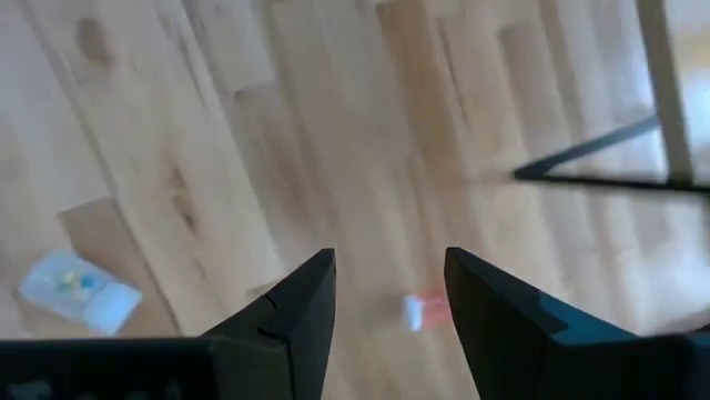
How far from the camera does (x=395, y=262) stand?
11.67 inches

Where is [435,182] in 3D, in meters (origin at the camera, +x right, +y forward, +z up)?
(0.060, 0.295, 0.015)

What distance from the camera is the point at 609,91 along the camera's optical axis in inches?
12.32

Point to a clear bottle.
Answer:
(77, 291)

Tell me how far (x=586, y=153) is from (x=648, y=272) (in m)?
0.14

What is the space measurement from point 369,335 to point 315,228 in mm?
102

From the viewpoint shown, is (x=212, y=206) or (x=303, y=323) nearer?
(x=303, y=323)

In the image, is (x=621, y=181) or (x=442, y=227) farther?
(x=621, y=181)

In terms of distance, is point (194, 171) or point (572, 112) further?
point (572, 112)

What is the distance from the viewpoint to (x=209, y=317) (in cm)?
27.5

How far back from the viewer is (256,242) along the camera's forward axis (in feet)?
0.90

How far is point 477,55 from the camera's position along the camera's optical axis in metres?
0.29

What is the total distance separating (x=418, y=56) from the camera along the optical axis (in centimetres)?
28.1

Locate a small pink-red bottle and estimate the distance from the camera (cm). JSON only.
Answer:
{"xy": [427, 309], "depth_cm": 30.6}

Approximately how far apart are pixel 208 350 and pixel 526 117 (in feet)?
1.05

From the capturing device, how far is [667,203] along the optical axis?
33.7 cm

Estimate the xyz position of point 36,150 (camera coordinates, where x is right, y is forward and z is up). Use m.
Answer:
(-0.223, 0.243, 0.034)

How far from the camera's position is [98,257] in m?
0.26

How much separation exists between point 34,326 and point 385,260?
0.854 feet
